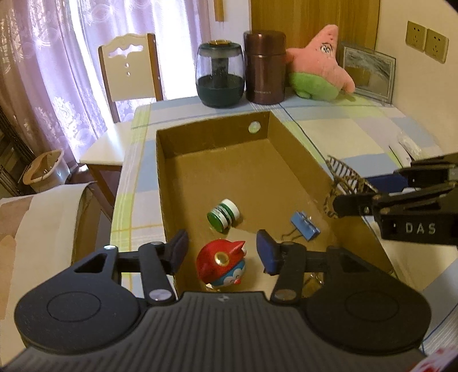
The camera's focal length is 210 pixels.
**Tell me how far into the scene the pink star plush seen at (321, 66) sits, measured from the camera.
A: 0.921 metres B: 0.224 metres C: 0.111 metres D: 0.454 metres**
D

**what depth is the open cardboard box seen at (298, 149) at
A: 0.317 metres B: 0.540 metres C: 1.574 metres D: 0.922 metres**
A

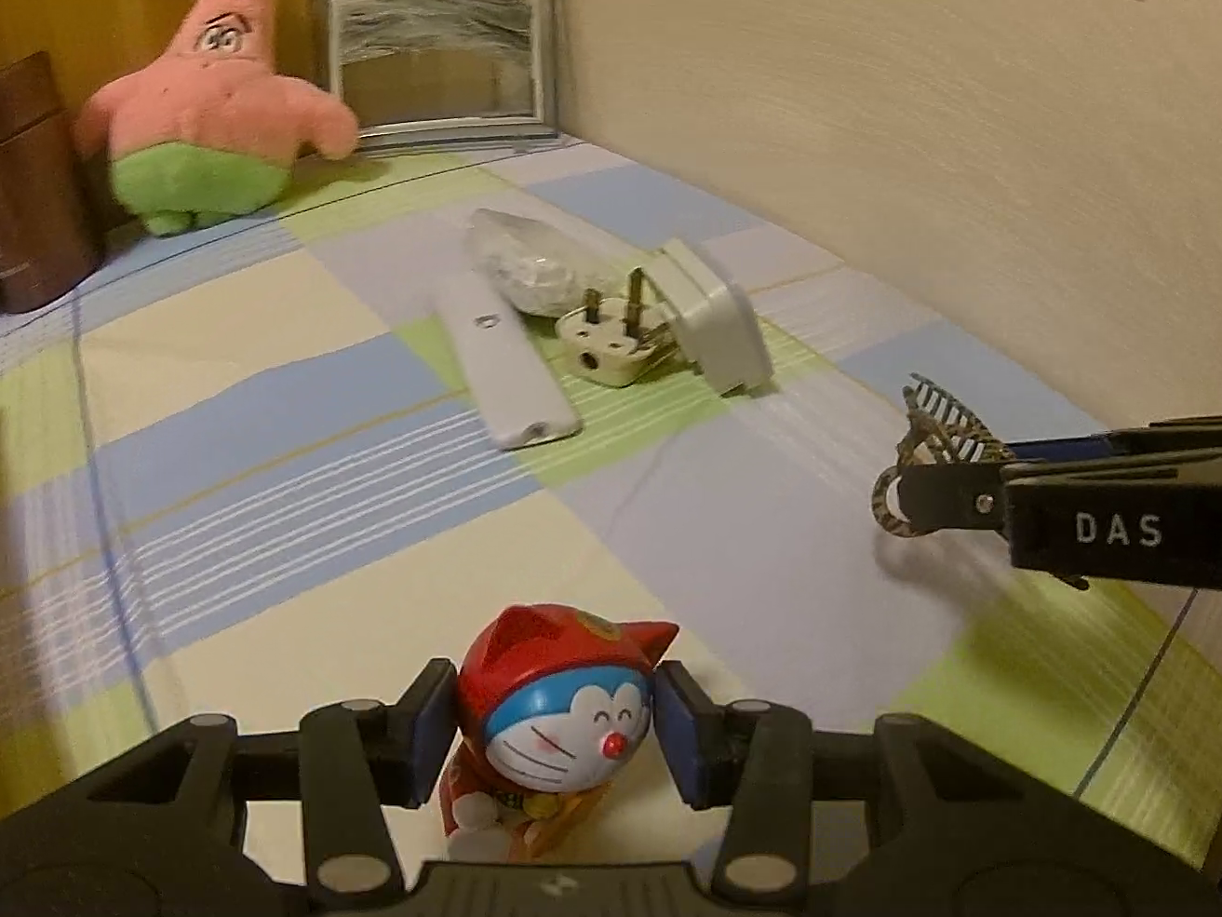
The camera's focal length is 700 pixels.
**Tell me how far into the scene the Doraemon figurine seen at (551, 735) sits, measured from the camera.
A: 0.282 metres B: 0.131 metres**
B

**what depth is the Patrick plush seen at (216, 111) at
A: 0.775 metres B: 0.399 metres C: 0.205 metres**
B

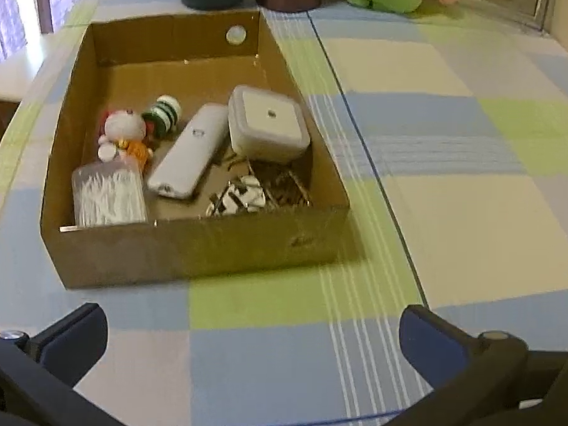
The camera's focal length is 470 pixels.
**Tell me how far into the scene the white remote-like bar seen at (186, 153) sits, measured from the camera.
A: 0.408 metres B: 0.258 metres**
A

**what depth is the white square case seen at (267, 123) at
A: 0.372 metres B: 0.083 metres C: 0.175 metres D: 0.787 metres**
A

